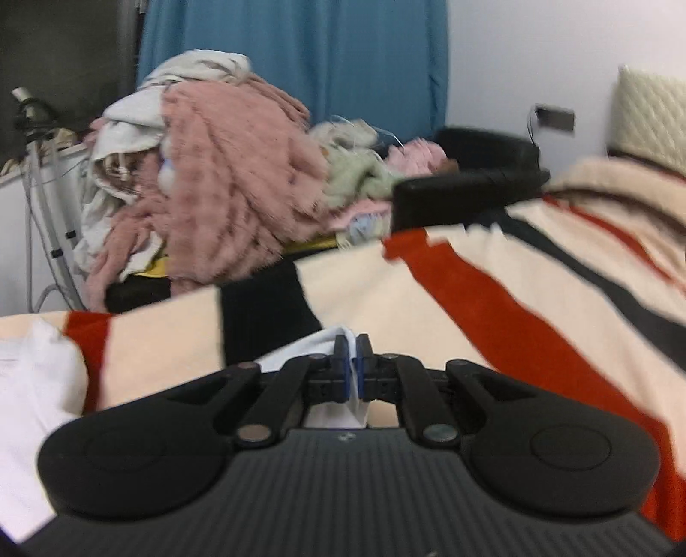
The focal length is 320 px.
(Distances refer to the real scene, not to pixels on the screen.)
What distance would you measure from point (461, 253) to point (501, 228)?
124 mm

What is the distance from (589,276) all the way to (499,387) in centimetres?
36.4

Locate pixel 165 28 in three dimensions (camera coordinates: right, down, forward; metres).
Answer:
(-0.700, -0.917, 0.796)

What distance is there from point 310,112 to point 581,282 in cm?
122.8

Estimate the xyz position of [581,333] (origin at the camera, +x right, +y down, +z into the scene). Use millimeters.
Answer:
(223, 63, 240)

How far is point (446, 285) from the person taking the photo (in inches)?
12.40

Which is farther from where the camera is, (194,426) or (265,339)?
(265,339)

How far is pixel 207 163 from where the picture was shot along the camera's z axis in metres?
0.643

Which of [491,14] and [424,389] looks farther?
[491,14]

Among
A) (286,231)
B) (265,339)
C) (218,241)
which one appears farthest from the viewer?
(286,231)

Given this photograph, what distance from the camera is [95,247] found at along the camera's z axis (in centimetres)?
69.5

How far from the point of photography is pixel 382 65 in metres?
1.263

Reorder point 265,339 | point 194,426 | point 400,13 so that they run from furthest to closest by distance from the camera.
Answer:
point 400,13, point 265,339, point 194,426

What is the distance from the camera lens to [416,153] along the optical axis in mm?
1106

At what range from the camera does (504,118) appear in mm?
1169

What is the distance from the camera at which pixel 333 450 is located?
5.2 cm

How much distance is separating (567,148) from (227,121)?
1.155 metres

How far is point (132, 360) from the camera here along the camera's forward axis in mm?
218

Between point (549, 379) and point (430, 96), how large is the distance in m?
1.606

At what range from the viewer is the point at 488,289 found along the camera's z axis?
0.309 meters

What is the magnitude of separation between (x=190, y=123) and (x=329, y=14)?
918mm

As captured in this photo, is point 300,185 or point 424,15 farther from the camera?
point 424,15

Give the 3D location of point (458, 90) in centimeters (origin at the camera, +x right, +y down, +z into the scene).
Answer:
(55.8, -90.0, 136.3)
